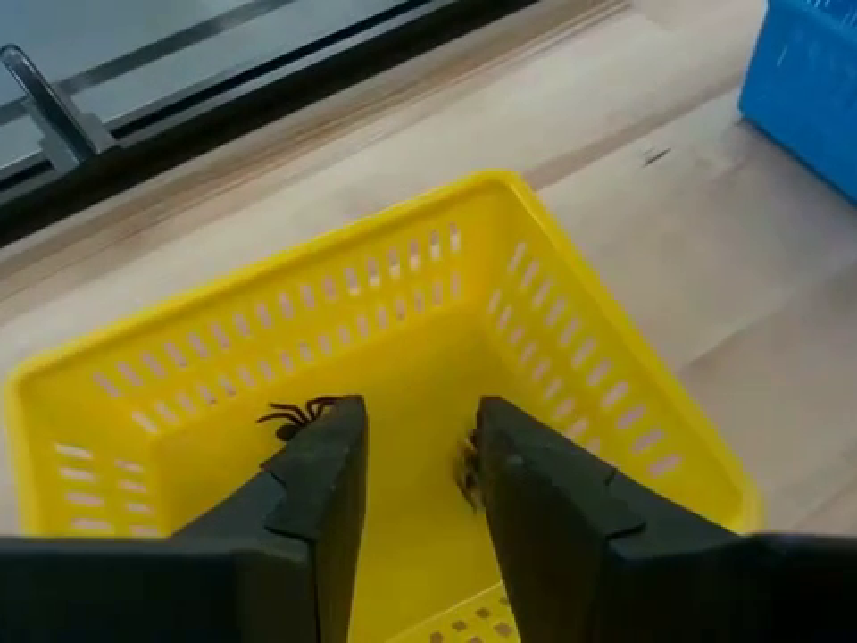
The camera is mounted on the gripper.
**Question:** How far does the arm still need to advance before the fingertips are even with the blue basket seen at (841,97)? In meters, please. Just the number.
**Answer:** 0.118

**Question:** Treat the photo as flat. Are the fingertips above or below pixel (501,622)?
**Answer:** above

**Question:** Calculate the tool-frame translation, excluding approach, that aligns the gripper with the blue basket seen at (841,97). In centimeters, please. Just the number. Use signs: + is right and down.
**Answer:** (15.2, -6.2)

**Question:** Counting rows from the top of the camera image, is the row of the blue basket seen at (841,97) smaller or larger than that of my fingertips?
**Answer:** smaller

